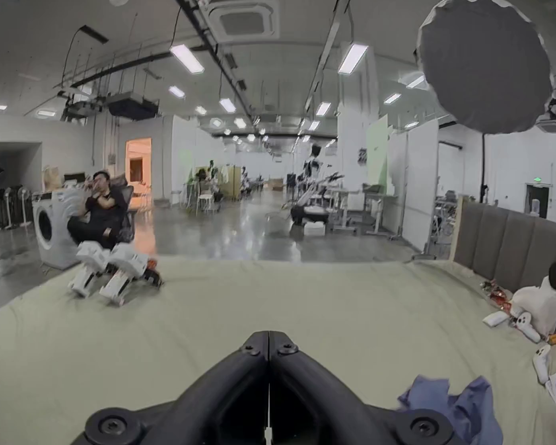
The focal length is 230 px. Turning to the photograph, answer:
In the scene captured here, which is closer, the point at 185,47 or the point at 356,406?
the point at 356,406

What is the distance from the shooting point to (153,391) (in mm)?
297

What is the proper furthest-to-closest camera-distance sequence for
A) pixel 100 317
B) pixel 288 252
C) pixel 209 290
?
1. pixel 288 252
2. pixel 209 290
3. pixel 100 317

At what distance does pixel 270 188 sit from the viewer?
677.3cm

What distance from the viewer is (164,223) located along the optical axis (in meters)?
4.302

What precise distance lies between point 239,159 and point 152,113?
3200 mm

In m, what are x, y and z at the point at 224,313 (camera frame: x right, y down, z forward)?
(-0.151, 0.260, 0.599)

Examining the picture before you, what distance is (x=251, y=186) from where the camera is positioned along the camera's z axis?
6.759 metres

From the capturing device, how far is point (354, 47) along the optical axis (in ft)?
10.244

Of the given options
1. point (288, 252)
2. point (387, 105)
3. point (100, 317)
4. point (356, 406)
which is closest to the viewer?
point (356, 406)

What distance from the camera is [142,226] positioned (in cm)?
405.0

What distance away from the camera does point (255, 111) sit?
7.219 metres

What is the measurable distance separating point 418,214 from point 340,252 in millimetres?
1268

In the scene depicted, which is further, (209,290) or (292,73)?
(292,73)

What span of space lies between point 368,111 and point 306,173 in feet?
10.328

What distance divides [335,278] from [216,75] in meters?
6.895

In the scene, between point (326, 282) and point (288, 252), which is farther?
point (288, 252)

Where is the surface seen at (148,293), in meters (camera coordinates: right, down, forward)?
(-0.442, 0.239, 0.665)

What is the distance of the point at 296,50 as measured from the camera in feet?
16.444

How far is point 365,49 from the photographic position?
122.90 inches

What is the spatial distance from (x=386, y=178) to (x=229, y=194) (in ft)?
15.115

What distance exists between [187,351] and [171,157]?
6.727 meters

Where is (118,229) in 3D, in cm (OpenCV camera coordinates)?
(-122.4, 4.1, 145.0)
